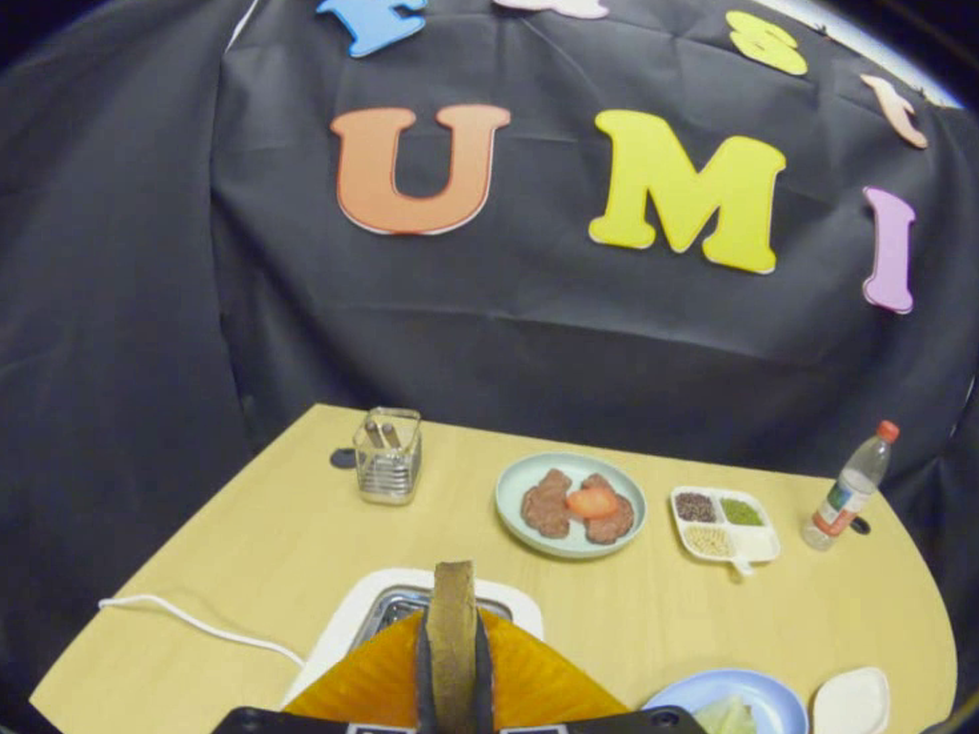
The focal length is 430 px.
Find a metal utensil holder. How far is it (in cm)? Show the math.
Location: (386, 434)
Endpoints: (356, 456), (421, 456)
Size in pixels = 421 − 356 = 65 px
Physical size ≈ 7.9 cm
Distance = focal length × physical size / size in pixels = 430 × 7.9 / 65 = 52.3 cm
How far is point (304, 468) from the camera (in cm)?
59.9
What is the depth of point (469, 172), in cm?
62.4
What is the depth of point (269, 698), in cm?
26.7
